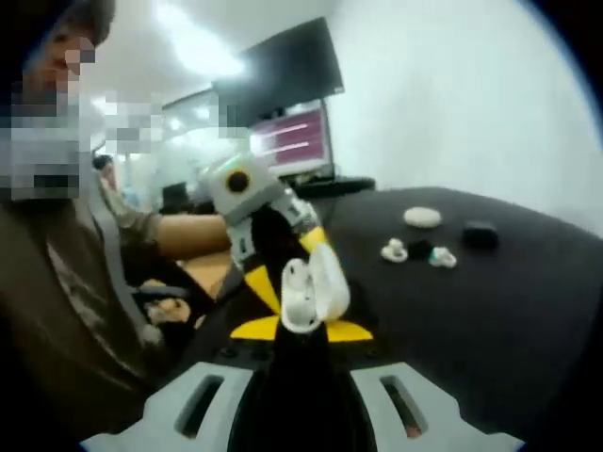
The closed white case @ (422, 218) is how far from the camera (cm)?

26 cm

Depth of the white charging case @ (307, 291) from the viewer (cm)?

11 cm

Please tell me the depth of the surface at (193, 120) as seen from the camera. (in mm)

2356 mm

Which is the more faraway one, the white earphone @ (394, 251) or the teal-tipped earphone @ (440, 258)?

The white earphone

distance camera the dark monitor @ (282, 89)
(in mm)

644 mm

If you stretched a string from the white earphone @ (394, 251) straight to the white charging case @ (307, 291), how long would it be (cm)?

13 cm

